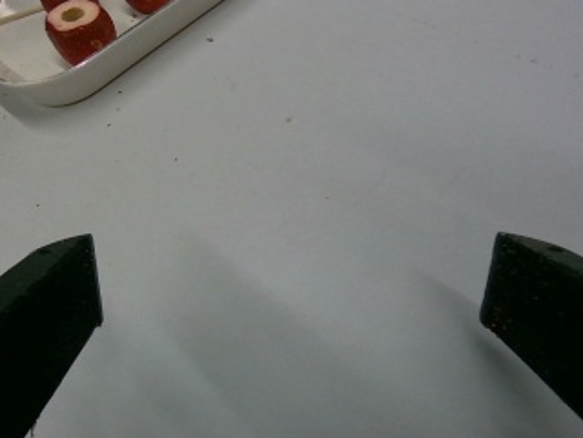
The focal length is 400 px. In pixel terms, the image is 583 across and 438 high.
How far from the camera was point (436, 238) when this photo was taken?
0.401ft

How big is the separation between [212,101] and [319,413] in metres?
0.125

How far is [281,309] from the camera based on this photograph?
114 mm

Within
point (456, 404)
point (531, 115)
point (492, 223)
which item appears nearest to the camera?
point (456, 404)

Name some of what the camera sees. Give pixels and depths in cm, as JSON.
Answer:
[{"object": "tray", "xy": [30, 83], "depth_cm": 15.4}]

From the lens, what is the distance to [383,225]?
0.126 metres

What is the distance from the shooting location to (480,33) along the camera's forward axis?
172mm

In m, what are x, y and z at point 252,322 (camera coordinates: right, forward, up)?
(-0.011, 0.112, -0.029)

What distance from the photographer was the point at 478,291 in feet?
0.369

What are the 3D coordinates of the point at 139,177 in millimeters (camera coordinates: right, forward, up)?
(-58, 146, 16)

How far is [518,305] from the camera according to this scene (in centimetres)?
8.2

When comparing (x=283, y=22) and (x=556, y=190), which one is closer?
(x=556, y=190)

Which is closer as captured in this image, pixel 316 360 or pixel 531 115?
pixel 316 360

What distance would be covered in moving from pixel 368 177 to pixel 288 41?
0.285 ft

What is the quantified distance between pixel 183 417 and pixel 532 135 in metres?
0.140

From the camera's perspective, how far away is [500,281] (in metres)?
0.086

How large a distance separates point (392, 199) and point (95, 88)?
0.456ft

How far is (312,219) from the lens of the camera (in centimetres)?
12.9
